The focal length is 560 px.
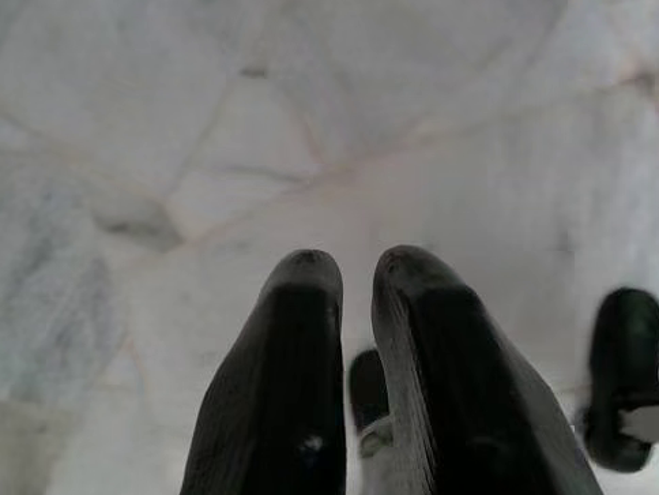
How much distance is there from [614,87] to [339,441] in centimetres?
71.4

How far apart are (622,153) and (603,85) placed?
0.085 metres

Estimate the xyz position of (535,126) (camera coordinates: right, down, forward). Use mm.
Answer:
(247, -145, 668)

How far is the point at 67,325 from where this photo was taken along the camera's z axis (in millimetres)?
715

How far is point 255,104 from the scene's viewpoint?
2.319 feet

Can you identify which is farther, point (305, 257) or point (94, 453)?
point (94, 453)

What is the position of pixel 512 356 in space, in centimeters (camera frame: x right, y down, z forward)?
(2.3, 1.4, 7.1)

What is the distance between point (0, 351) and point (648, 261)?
810 mm

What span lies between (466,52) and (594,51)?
0.494 feet

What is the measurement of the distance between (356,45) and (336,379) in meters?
0.680

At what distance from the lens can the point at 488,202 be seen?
668mm

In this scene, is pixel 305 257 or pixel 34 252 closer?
pixel 305 257

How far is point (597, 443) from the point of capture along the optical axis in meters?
0.607

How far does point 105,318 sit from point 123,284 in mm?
49

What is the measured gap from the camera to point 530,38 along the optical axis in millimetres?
675

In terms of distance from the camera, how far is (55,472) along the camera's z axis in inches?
27.83

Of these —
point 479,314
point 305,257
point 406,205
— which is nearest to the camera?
point 479,314

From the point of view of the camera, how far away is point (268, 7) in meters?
0.717

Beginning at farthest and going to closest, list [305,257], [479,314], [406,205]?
[406,205], [305,257], [479,314]

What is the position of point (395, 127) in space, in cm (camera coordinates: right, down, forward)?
(8.1, -14.7, 68.4)

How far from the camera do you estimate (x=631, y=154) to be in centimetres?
65.7

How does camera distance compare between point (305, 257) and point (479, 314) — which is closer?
point (479, 314)

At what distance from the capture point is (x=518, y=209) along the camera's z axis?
26.16 inches
